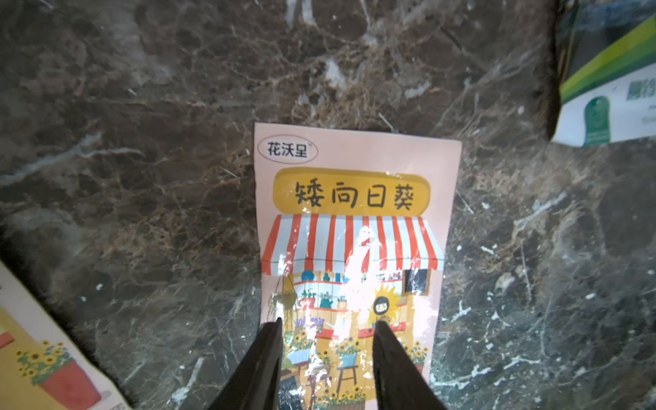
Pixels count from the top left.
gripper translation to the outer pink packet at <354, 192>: 16 mm to the right, 37 mm up and 52 mm forward.
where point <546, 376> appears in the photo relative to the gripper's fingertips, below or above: Below.
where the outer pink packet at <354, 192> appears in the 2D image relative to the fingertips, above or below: Above.
